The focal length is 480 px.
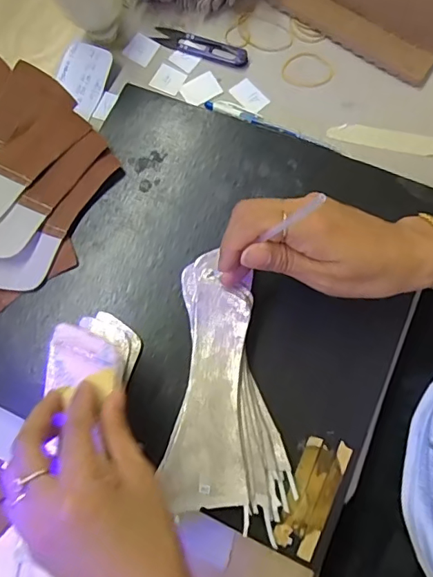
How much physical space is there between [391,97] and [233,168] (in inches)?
6.80

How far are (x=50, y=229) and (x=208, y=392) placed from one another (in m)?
0.189

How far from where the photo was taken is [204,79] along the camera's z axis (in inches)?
17.94

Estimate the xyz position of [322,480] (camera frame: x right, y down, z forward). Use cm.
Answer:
(7.7, 13.9, 37.1)

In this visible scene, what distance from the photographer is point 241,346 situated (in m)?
0.365

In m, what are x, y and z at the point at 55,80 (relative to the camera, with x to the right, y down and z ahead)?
(-0.161, -0.207, 0.460)

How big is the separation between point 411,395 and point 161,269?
0.230m

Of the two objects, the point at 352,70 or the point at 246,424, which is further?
the point at 352,70

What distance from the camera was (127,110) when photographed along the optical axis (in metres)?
0.431

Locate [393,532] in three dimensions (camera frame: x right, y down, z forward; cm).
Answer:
(14.1, 19.3, 41.0)

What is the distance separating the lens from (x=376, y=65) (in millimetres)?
453

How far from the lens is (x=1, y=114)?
0.438 m

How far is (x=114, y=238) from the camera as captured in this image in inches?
16.00

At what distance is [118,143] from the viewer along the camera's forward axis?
423 millimetres

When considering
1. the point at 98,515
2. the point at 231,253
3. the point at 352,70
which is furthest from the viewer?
the point at 352,70

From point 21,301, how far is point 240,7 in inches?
14.18

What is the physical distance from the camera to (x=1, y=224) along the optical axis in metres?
0.398

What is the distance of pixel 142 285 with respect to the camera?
400mm

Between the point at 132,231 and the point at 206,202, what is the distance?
68 mm

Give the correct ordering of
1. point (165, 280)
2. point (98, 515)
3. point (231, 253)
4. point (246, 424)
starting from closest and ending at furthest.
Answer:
1. point (98, 515)
2. point (231, 253)
3. point (246, 424)
4. point (165, 280)

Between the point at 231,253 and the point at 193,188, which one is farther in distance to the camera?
the point at 193,188

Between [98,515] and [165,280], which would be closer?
[98,515]

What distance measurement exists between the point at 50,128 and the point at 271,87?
214 mm
